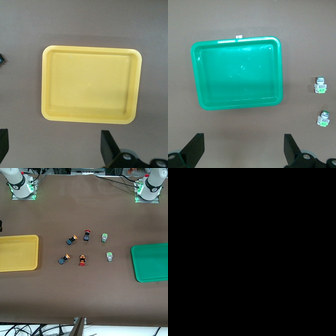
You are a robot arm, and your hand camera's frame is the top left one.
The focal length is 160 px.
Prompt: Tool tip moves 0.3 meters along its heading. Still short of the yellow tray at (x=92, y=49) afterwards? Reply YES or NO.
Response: YES

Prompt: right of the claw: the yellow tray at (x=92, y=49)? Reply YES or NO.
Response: YES

